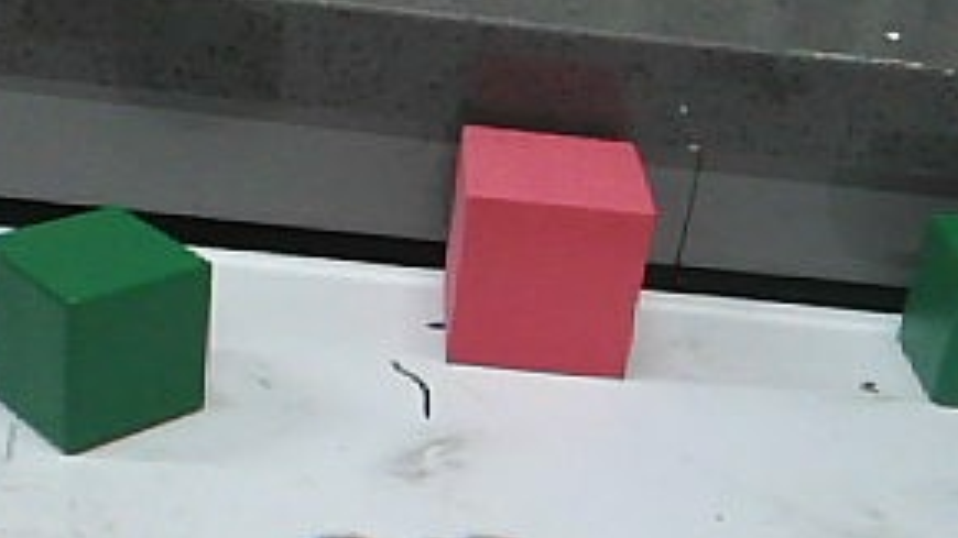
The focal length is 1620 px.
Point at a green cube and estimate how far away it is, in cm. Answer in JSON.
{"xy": [94, 305], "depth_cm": 44.0}
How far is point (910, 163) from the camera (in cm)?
57.0
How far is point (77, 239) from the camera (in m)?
0.468
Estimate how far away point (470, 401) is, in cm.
50.8
